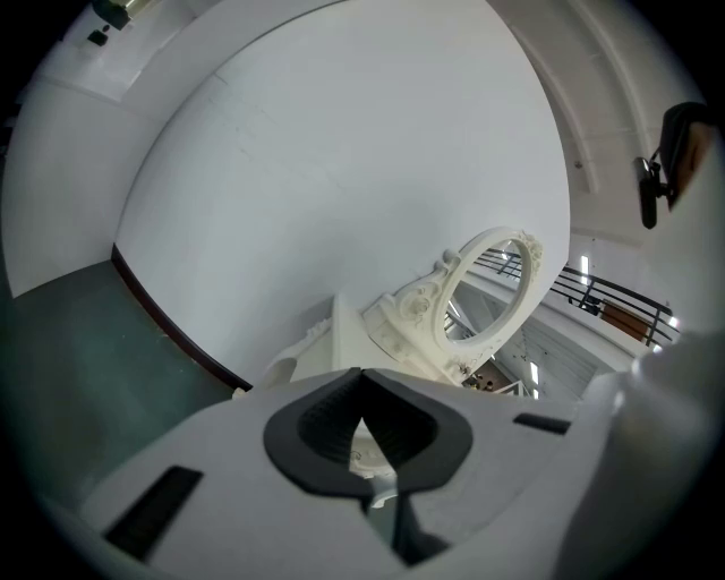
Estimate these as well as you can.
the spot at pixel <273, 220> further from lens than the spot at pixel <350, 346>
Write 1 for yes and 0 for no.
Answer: 1
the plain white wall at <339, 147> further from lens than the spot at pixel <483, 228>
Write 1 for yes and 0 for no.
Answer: 0
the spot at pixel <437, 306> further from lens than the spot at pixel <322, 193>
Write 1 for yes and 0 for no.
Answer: 1
